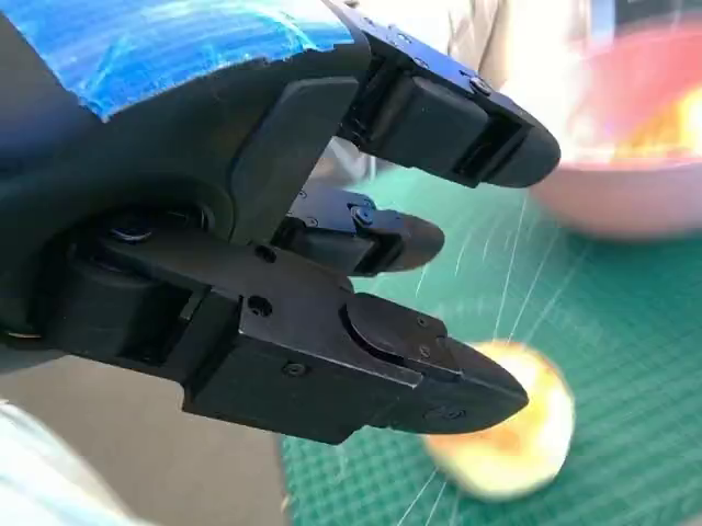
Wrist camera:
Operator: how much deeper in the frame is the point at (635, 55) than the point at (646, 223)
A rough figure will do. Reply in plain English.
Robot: The additional distance from the camera to the point at (635, 55), beyond the point at (646, 223), is 10cm.
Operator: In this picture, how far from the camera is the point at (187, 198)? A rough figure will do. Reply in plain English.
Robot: The z-distance from the camera to the point at (187, 198) is 6cm.
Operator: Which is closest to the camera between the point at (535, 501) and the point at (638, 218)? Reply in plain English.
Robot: Depth-wise, of the point at (535, 501) and the point at (638, 218), the nearer is the point at (535, 501).
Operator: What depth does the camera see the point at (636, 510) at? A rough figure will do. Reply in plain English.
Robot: The scene depth at the point at (636, 510) is 19cm.
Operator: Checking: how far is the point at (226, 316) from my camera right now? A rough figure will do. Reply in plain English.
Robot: From the viewpoint of this photo, the point at (226, 316) is 6cm away.
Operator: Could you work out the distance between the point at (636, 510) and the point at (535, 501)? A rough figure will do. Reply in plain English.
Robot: A string stretched from the point at (636, 510) to the point at (535, 501) would measure 4cm.
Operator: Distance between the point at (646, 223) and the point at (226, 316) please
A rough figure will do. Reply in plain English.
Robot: The distance of the point at (646, 223) from the point at (226, 316) is about 28cm.
